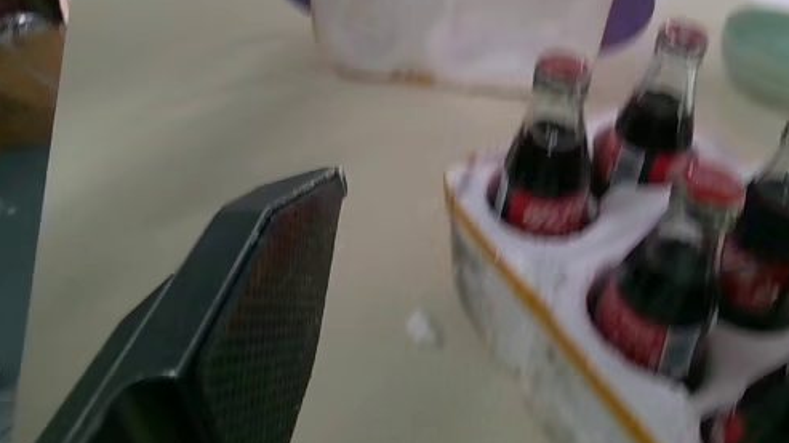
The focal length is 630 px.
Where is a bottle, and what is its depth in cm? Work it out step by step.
Location: (636, 149)
Endpoints: (619, 182), (706, 35)
Size in the image = sqrt((706 - 619)^2 + (182 - 35)^2) = 171 px
True size ≈ 9.9 cm
Distance = focal length * true size / size in the image = 630 * 9.9 / 171 = 36.5 cm
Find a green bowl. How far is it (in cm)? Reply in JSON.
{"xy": [786, 58], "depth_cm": 66.6}
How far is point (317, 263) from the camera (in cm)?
8.8
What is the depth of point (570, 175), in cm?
33.4
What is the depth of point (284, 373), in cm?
7.5
